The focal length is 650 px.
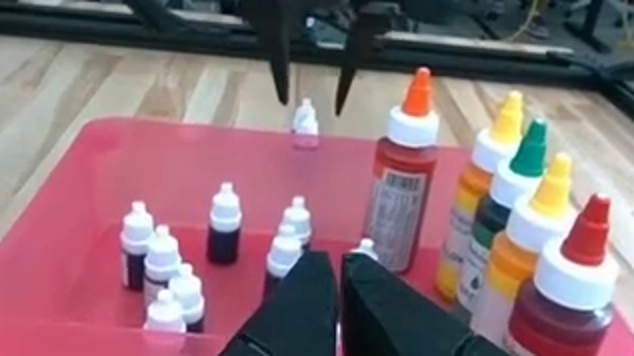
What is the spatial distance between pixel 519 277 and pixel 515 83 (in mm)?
539

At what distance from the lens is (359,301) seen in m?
0.09

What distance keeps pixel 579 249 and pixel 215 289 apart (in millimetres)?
194

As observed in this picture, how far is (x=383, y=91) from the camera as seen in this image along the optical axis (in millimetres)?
696

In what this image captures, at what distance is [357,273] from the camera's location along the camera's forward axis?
9.7cm

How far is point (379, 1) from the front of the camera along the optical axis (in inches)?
16.98

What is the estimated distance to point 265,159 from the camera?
39.0 cm

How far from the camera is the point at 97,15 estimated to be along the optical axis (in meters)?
0.77

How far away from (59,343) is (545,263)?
183 millimetres

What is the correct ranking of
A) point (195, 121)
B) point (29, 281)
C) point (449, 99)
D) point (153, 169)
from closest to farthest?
point (29, 281)
point (153, 169)
point (195, 121)
point (449, 99)

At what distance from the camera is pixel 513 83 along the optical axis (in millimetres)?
771

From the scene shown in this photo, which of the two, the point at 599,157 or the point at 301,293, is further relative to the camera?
the point at 599,157

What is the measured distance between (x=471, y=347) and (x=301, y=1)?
351mm

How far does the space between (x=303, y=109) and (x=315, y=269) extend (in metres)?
0.40

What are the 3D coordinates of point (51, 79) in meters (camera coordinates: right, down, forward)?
(-0.256, -0.095, 0.618)

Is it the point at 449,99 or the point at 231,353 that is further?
the point at 449,99

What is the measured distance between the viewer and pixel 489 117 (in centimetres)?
66.0

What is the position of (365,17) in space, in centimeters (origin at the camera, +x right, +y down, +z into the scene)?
(3.1, -10.6, 43.5)

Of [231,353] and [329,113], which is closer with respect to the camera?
[231,353]

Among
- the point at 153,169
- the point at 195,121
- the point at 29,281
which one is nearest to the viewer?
the point at 29,281

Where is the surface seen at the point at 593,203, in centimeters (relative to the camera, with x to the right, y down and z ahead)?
(9.7, 0.9, 23.5)

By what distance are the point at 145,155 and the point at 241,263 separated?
8.6 centimetres

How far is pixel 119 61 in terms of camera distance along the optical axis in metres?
0.69
